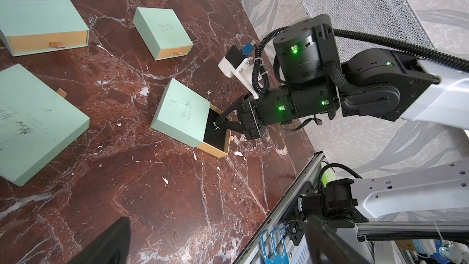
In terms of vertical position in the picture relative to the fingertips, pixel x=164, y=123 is further up.
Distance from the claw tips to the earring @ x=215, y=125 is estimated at 28.9 centimeters.
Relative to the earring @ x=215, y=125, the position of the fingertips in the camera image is lower.
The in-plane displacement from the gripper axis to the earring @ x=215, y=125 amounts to 0.4 centimeters left and 8.0 centimeters down.
